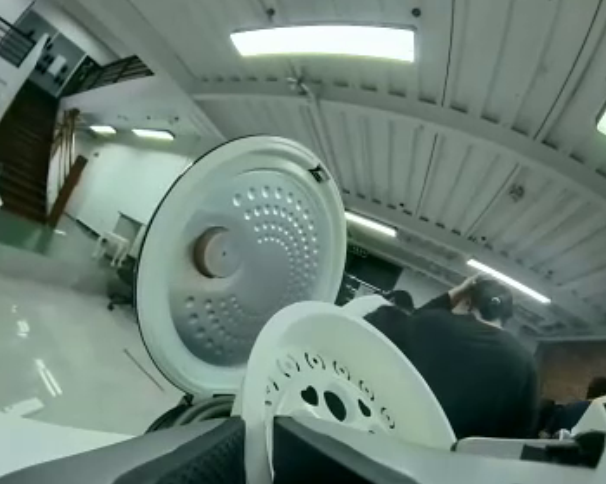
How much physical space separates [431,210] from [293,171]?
351.5 centimetres

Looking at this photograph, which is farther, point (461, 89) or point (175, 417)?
point (461, 89)

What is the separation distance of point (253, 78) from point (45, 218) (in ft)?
12.441

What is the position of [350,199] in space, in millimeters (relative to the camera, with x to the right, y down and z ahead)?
(715, -640, 3999)

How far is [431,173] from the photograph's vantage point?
2.722 m

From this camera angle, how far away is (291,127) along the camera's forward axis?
10.173 feet

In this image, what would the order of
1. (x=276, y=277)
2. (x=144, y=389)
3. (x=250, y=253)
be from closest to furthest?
(x=250, y=253) → (x=276, y=277) → (x=144, y=389)

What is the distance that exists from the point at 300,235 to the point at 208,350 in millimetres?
154

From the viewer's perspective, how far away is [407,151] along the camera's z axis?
260.5 cm

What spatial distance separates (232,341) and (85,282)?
10.383 ft

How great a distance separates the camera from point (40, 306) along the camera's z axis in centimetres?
150.1

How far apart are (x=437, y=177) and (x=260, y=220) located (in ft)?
9.731

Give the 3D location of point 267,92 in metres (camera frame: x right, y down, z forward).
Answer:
(-0.302, -1.467, 2.430)

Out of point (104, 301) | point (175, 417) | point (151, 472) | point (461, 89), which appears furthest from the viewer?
point (104, 301)

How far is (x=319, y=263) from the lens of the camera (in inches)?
12.92

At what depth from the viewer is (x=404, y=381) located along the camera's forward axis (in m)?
0.185

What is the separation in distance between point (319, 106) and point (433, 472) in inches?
102.26

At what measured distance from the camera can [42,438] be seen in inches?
7.28

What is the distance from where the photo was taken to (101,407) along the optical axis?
3.325 feet

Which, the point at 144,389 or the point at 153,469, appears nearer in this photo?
the point at 153,469

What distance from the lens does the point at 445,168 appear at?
99.99 inches

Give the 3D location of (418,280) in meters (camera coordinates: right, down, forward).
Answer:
(2.059, 0.642, 4.542)

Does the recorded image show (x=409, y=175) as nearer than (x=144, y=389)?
No
